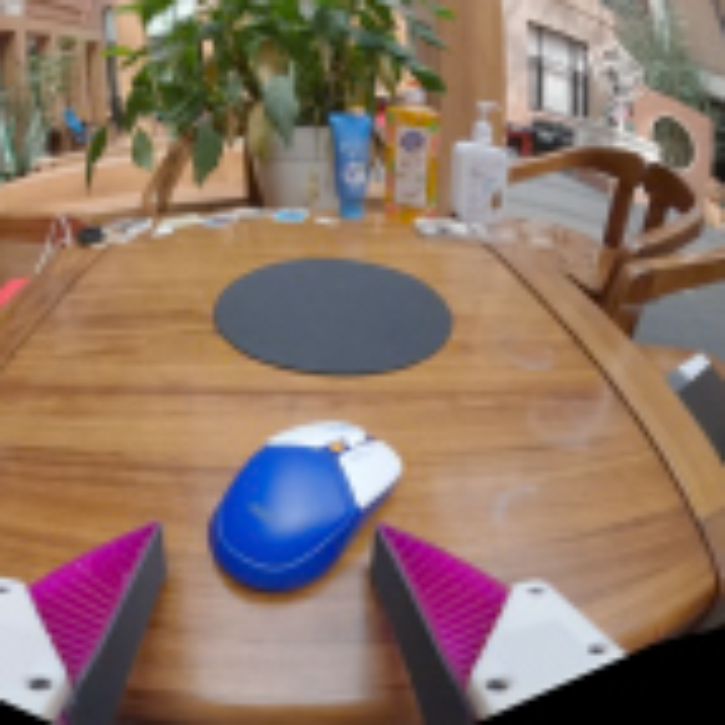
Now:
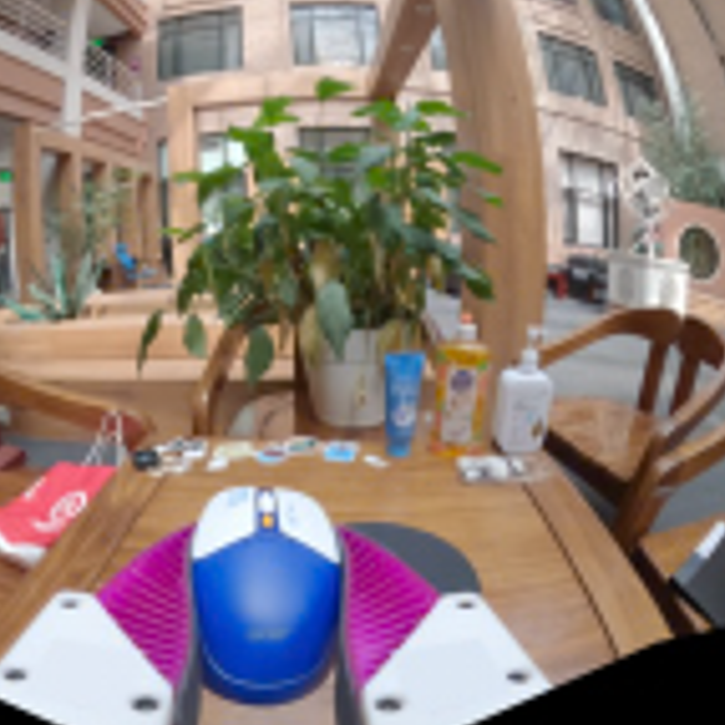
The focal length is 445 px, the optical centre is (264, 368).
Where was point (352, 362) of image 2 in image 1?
[303, 159]
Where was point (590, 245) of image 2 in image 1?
[558, 113]
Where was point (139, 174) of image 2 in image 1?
[84, 42]
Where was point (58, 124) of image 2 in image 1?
[0, 5]
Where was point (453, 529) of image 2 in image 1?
[414, 268]
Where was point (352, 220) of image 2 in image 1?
[300, 32]
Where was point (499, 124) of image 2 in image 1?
out of view
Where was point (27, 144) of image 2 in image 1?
out of view
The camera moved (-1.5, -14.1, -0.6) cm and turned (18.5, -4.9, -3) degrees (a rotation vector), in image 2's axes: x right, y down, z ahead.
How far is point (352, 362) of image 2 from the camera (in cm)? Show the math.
Same point in image 1: (303, 159)
Lens distortion: too large to triangulate
Depth ≈ 105.1 cm
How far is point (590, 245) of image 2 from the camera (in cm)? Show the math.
Same point in image 1: (558, 113)
Lens distortion: too large to triangulate
Depth ≈ 597.3 cm
